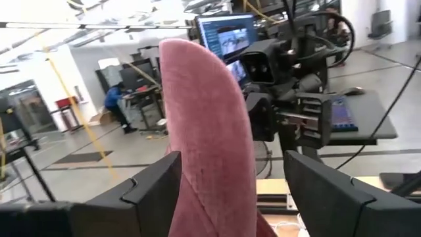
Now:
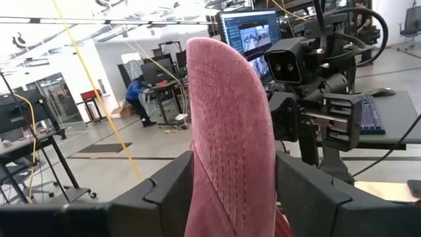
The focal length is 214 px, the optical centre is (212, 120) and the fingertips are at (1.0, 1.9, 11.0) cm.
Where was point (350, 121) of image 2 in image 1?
[320, 119]
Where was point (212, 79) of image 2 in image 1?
[187, 81]
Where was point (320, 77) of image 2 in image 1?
[294, 77]
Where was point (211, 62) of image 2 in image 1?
[186, 64]
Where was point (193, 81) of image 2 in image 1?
[168, 83]
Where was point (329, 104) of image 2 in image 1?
[302, 103]
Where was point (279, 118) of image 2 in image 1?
[255, 118]
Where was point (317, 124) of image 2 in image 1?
[294, 123]
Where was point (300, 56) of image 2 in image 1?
[272, 57]
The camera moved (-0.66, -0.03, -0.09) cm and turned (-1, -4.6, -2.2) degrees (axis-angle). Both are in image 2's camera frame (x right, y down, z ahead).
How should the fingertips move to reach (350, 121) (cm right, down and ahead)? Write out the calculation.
Match in image 1: (320, 119)
Lens distortion: small
With the camera's turn undone = (320, 119) rotated by (1, 4.6, 2.2) degrees = (343, 120)
Disparity in x = 343 - 350 = -7 px, too small to triangulate
Estimated depth ≈ 20.9 cm
Right of the camera = (x - centre x) * depth / focal length = (350 - 212) * 20.9 / 214 = 13.5 cm
Down from the camera = (y - centre y) * depth / focal length = (121 - 120) * 20.9 / 214 = 0.1 cm
From the fingertips = (right, down, depth) - fingertips = (13.5, 0.1, 20.9) - (1.0, 1.9, 11.0) = (12.5, -1.8, 9.9) cm
Between the fingers? no
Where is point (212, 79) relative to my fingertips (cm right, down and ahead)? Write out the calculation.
Match in image 1: (187, 81)
Lens distortion: small
With the camera's turn undone = (187, 81) rotated by (1, 4.6, 2.2) degrees = (206, 77)
Disparity in x = 206 - 212 = -6 px, too small to triangulate
Estimated depth ≈ 10.4 cm
Right of the camera = (x - centre x) * depth / focal length = (212 - 212) * 10.4 / 214 = 0.0 cm
Down from the camera = (y - centre y) * depth / focal length = (79 - 120) * 10.4 / 214 = -2.0 cm
From the fingertips = (right, down, depth) - fingertips = (0.0, -2.0, 10.4) - (1.0, 1.9, 11.0) = (-1.0, -3.9, -0.6) cm
Between the fingers? no
